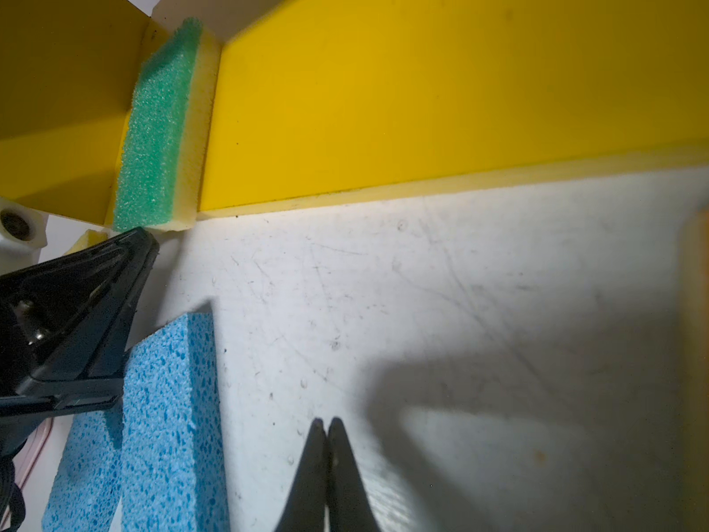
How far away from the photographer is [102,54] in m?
0.245

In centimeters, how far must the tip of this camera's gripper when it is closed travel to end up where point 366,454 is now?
2.2

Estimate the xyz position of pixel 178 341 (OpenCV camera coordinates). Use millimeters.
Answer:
(-93, 37, 151)

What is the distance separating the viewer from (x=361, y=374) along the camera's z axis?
11.2cm

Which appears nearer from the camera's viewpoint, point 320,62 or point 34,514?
point 320,62

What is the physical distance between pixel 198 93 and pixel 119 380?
0.563 ft

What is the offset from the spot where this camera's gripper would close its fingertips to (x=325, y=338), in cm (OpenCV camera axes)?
(-0.3, -2.1, 2.8)

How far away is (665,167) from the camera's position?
7.8 centimetres

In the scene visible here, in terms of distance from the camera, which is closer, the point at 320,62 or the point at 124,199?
the point at 320,62

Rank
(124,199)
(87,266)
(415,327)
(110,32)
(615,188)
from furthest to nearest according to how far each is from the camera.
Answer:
(110,32) → (124,199) → (87,266) → (415,327) → (615,188)

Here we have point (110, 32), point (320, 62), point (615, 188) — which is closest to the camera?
point (615, 188)

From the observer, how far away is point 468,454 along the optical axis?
0.091 m

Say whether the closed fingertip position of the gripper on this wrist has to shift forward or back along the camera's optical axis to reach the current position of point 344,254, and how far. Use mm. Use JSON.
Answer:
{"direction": "forward", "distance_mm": 29}

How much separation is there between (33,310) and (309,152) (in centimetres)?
16.8

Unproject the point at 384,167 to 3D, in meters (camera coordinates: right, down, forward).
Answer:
(0.010, -0.032, 0.106)

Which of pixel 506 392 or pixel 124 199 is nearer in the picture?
pixel 506 392

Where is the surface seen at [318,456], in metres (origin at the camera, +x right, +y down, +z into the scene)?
(-0.009, 0.045, 0.076)

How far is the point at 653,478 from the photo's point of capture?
7.2 cm

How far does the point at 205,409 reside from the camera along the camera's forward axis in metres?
0.142

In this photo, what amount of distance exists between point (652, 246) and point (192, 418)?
6.90 inches

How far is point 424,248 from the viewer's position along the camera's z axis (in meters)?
0.106

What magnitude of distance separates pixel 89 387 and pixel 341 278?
0.161m

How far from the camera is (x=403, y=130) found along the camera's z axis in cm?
10.4

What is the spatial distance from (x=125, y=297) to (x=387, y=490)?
163 millimetres

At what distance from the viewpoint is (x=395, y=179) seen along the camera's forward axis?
10.3cm

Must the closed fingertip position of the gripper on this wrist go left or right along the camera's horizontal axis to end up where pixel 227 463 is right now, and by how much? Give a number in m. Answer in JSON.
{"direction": "left", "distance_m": 0.052}

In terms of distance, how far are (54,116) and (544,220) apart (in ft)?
1.122
